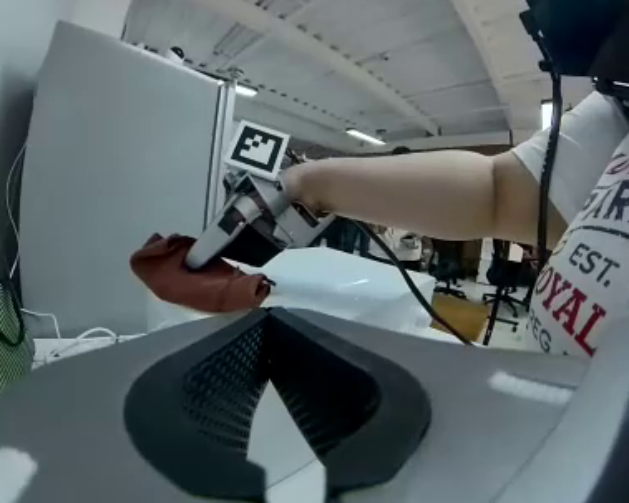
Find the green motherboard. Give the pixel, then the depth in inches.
The camera can't see the green motherboard from here.
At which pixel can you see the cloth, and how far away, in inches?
(186, 271), 10 inches
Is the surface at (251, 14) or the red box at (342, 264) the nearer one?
I can't spot any red box.
